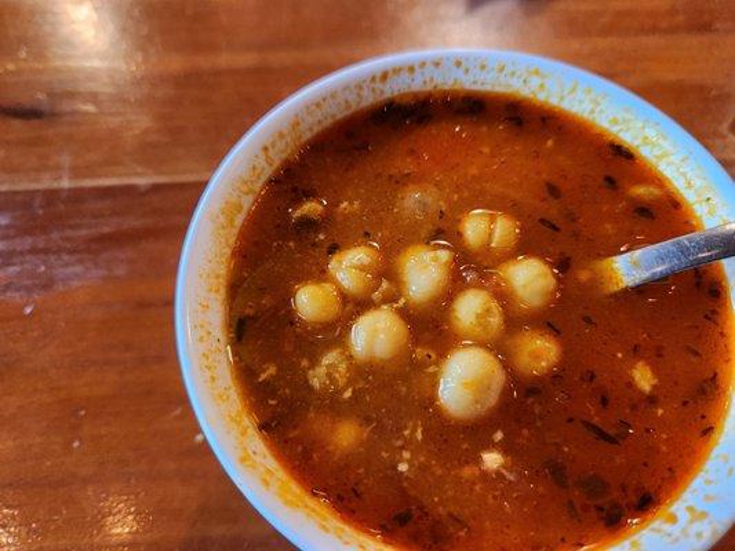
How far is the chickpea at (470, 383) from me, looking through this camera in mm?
193 mm
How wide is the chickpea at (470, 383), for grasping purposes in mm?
11 mm
